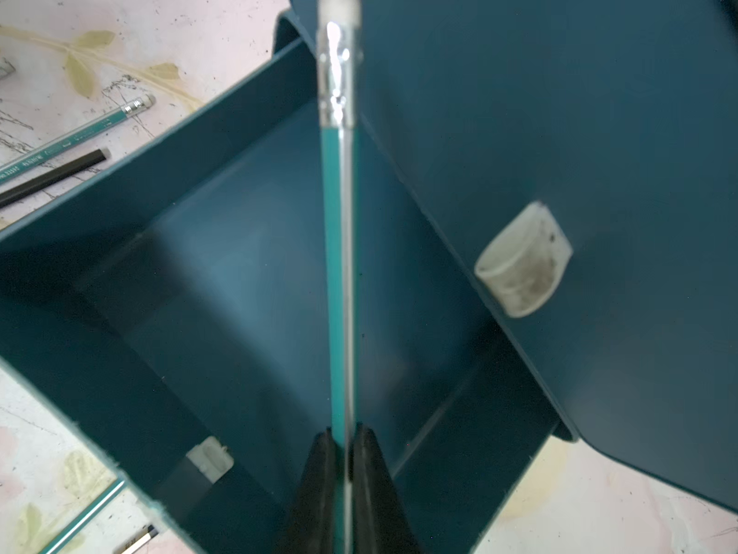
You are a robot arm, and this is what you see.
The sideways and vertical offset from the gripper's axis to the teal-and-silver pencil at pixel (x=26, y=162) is 20.0 cm to the left and 5.8 cm up.
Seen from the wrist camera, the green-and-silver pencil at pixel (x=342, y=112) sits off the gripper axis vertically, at 8.7 cm up.
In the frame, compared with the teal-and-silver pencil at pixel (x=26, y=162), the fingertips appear lower.
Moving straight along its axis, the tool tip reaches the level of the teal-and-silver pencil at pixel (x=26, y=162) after 13.9 cm.
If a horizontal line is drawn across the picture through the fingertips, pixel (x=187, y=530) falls below it.
